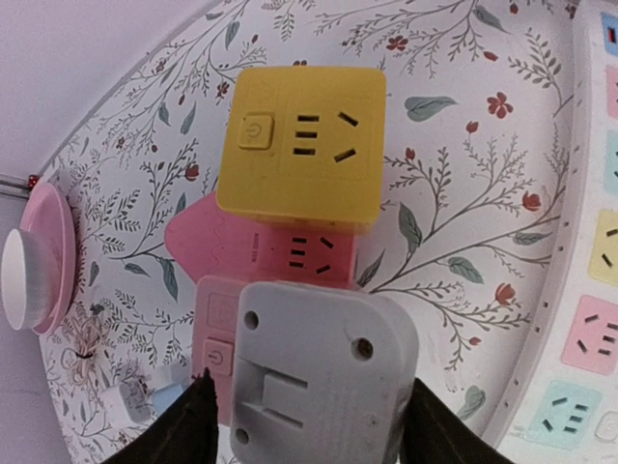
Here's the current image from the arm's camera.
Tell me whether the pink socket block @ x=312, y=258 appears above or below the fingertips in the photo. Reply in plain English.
The pink socket block @ x=312, y=258 appears above the fingertips in the photo.
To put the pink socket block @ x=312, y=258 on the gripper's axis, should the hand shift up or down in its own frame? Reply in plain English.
In the gripper frame, the vertical direction toward the pink socket block @ x=312, y=258 is up.
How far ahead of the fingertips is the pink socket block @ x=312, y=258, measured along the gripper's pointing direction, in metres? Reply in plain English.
Ignoring sideways offset, the pink socket block @ x=312, y=258 is ahead of the fingertips along the approach axis by 0.049 metres.
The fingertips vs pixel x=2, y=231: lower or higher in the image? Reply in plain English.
The fingertips are lower in the image.
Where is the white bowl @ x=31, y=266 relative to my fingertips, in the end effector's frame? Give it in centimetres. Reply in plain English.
The TCP reaches the white bowl @ x=31, y=266 after a tool-frame translation of 29.4 centimetres left, 6.4 centimetres down and 15.8 centimetres forward.
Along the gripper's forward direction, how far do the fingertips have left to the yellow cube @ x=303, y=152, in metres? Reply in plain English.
Depth-wise, along the approach, the yellow cube @ x=303, y=152 lies in front of the fingers by 0.050 metres.
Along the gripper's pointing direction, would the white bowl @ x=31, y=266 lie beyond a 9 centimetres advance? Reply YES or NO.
YES
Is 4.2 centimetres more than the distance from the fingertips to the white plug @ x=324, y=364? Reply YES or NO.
YES
